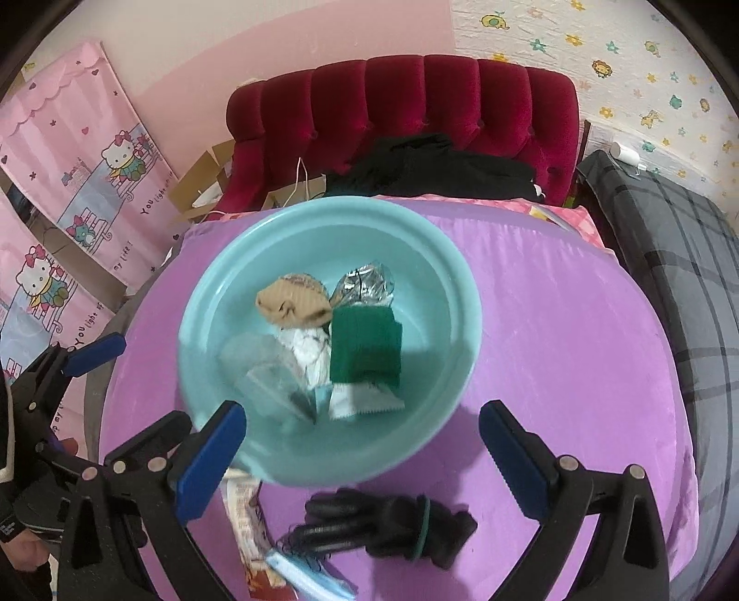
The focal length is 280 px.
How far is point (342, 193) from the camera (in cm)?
77.0
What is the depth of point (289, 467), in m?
0.170
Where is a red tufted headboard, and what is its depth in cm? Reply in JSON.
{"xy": [324, 115], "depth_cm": 74.6}
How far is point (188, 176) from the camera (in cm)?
92.6
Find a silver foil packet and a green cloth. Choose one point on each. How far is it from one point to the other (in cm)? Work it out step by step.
Silver foil packet: pixel (370, 285), depth ~ 28.4 cm
Green cloth: pixel (365, 334), depth ~ 25.4 cm
Difference across the image ~ 4.9 cm
Depth difference = 28.4 - 25.4 = 3.0 cm
Distance = sqrt(difference across the image**2 + depth difference**2) = sqrt(4.9**2 + 3.0**2) = 5.7 cm
